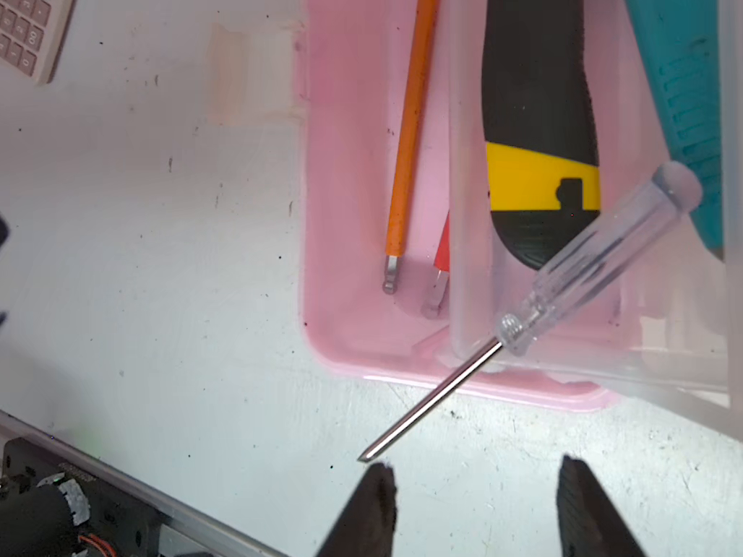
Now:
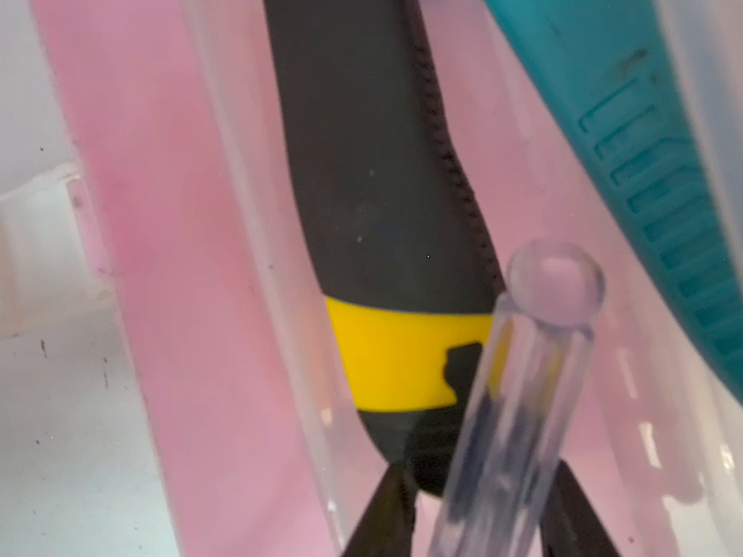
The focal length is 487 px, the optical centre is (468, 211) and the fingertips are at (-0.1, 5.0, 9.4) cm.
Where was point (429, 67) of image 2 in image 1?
[582, 22]
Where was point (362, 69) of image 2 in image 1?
[547, 13]
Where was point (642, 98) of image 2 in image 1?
[696, 64]
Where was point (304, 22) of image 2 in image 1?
out of view
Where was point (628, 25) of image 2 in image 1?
[700, 24]
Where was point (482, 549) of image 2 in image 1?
[559, 287]
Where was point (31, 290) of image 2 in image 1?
[245, 96]
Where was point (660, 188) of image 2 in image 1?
[693, 111]
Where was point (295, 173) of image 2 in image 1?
[486, 62]
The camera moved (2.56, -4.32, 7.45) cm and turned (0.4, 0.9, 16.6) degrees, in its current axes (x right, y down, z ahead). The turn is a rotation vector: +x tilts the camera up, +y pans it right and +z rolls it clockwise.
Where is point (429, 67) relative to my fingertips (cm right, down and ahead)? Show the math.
Same point in image 1: (582, 22)
Lens distortion: small, but non-square pixels can throw off triangulation
Estimated depth ≈ 9.7 cm
Right of the camera ≈ -0.8 cm
Down from the camera ≈ -2.7 cm
Offset = (right, down, depth) - fingertips = (-0.8, -2.7, 9.7) - (-0.1, 5.0, 9.4) = (-0.7, -7.7, 0.3) cm
Between the fingers? no
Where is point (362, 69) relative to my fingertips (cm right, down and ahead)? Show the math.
Same point in image 1: (547, 13)
Lens distortion: small
Without the rotation = (547, 13) rotated by (-0.4, -0.9, -16.6) degrees = (480, 4)
Parallax in x = 480 - 362 = 118 px
Pixels from centre = 480 - 468 = 12 px
Depth = (focal length × move right - pixels from centre × move ahead) / parallax = (487 × 2.56 - 12 × 7.45) / 118 = (1246.72 - 89.4) / 118 = 1157.32 / 118 = 9.8 cm
Right of the camera ≈ -2.1 cm
Down from the camera ≈ -2.7 cm
Offset = (right, down, depth) - fingertips = (-2.1, -2.7, 9.8) - (-0.1, 5.0, 9.4) = (-2.0, -7.7, 0.4) cm
Between the fingers? no
